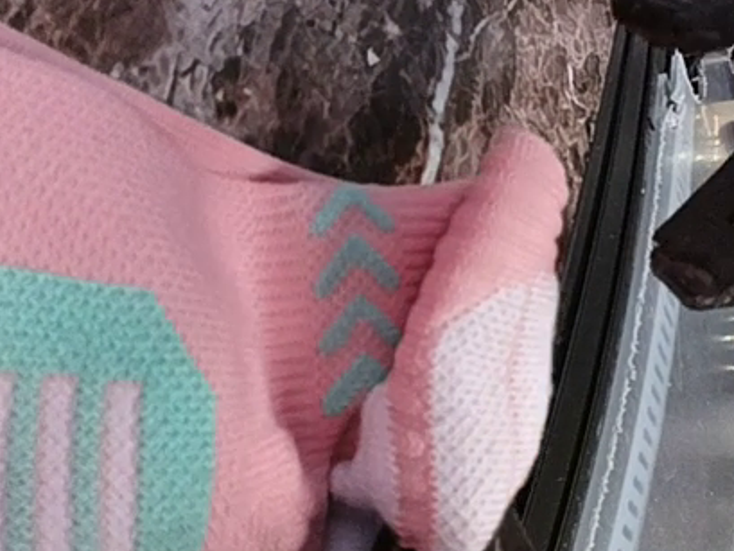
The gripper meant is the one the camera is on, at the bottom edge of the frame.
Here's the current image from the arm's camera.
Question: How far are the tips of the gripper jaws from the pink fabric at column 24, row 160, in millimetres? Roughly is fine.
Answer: 81

